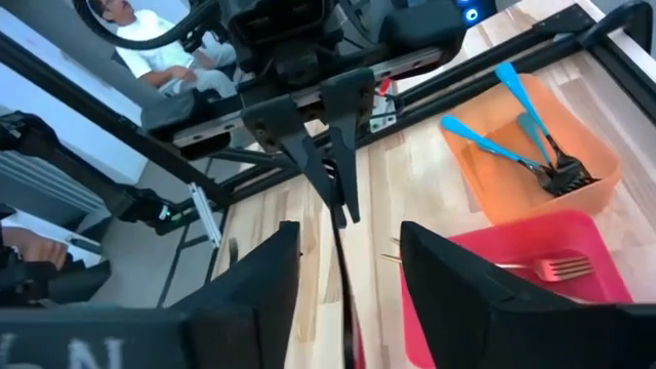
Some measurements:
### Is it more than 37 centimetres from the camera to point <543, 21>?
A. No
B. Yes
B

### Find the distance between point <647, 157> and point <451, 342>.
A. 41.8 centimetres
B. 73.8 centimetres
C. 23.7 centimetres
A

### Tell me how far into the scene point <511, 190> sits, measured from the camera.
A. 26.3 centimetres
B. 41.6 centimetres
B

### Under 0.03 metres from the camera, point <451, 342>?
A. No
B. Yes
A

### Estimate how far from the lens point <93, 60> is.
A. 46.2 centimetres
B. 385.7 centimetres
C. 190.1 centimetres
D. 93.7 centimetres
B

